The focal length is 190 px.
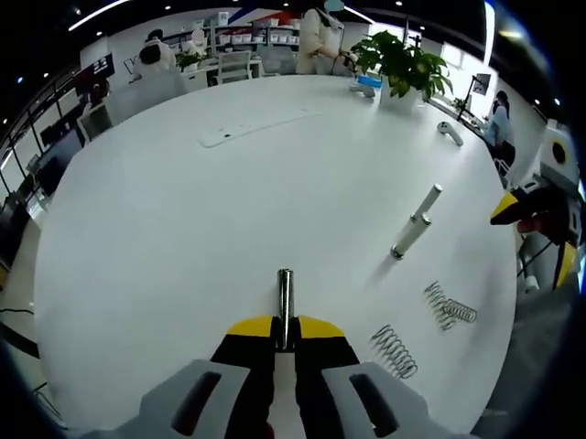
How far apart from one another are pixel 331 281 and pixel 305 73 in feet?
5.094

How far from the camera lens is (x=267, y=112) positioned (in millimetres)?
395

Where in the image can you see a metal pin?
(284,306)

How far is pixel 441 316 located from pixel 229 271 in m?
0.214

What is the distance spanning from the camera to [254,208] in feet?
0.679

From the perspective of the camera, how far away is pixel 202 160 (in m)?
0.265

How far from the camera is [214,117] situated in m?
0.383

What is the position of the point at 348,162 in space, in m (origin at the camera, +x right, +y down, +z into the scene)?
(0.093, -0.101, 0.276)

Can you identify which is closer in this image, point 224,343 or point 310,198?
point 224,343

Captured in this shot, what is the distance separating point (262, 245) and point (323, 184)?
0.116 metres

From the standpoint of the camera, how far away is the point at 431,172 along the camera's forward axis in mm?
294

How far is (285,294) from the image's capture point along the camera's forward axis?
0.429ft

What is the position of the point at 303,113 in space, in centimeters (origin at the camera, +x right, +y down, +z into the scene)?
(3.7, -26.9, 40.0)

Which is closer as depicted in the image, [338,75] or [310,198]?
[310,198]

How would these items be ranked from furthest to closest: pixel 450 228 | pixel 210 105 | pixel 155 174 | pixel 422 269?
1. pixel 210 105
2. pixel 155 174
3. pixel 450 228
4. pixel 422 269

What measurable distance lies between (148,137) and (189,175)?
0.263 metres

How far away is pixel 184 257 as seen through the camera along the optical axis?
0.167 meters

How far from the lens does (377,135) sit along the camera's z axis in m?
0.361
